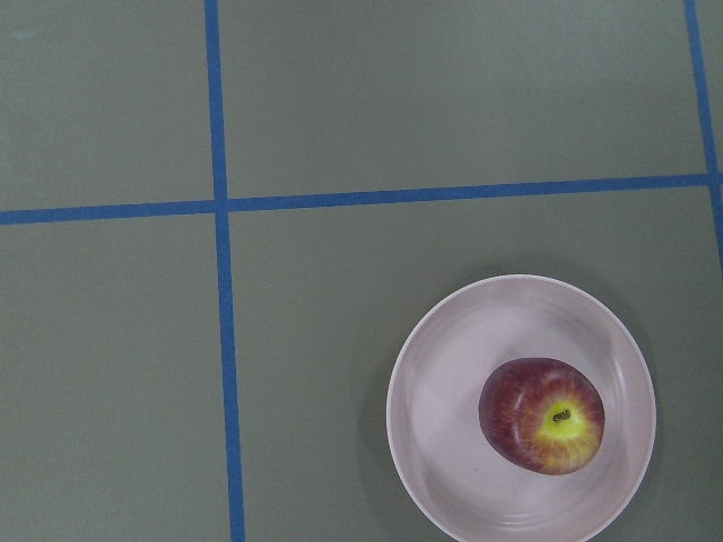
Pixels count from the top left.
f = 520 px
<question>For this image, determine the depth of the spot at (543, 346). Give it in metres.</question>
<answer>0.409 m</answer>
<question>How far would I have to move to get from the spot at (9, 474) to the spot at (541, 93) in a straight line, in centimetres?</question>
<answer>50.3 cm</answer>
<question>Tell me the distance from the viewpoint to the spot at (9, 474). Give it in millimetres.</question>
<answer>377 mm</answer>
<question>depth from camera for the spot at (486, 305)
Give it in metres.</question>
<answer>0.404 m</answer>
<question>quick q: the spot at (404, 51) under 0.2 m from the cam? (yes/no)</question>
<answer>No</answer>
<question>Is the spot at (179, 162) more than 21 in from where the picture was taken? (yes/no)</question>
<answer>No</answer>
